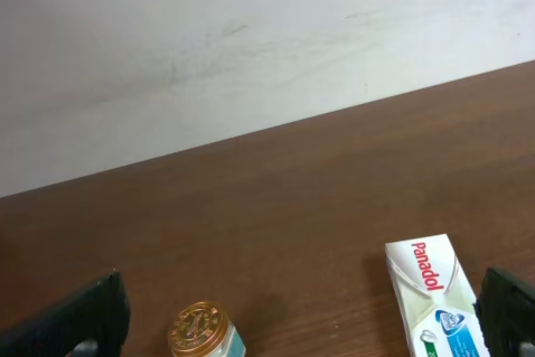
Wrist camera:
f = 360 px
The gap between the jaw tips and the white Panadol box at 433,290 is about 18.7cm.
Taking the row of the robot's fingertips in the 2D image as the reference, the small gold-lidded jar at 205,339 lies below it.
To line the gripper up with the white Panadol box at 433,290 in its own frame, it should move 8.8cm right and 11.8cm down.
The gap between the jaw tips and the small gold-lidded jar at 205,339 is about 16.9cm.
